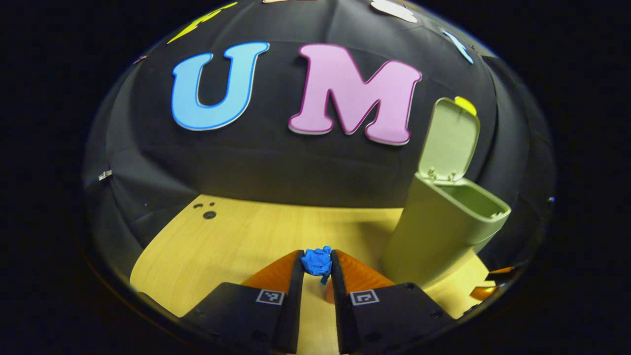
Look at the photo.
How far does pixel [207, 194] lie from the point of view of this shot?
544 millimeters
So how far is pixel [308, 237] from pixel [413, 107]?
559 millimeters
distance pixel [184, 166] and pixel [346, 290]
646 millimeters
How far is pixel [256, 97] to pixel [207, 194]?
470 millimeters
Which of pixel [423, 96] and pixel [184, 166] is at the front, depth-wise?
pixel [423, 96]
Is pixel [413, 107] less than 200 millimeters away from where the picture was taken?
nope
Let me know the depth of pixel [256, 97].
345 millimeters
